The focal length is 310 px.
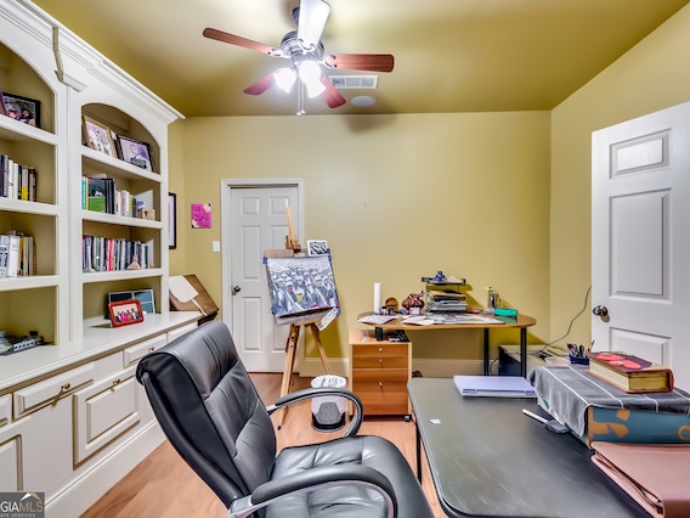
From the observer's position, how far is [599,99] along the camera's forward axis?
7.94 ft

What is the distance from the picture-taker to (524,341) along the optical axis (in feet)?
8.04

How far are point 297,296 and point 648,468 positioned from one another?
2128 millimetres

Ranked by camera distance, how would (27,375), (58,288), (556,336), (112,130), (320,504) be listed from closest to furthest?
(320,504), (27,375), (58,288), (112,130), (556,336)

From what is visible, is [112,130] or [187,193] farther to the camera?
[187,193]

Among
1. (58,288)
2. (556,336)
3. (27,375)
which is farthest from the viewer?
(556,336)

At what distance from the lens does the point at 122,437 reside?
1888 millimetres

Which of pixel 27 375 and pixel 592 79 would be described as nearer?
pixel 27 375

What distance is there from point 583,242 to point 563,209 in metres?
0.41

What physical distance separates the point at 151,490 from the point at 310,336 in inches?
67.2

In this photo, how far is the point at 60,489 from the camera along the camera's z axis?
1514mm

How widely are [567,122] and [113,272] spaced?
386cm

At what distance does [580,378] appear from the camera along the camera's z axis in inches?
40.6

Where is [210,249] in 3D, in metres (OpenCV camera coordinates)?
(-1.39, -0.09, 3.31)

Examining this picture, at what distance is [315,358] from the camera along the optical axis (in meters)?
3.24

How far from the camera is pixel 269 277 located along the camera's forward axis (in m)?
2.46

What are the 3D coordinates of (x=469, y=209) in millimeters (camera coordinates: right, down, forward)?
(1269, -498, 3131)

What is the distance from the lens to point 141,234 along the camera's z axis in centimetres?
254

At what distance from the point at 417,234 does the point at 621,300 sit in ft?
5.66

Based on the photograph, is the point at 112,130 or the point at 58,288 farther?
the point at 112,130

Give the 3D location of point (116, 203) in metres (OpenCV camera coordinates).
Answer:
(-1.54, -0.37, 2.18)

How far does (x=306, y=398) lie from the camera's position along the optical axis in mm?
1405

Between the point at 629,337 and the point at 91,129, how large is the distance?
138 inches
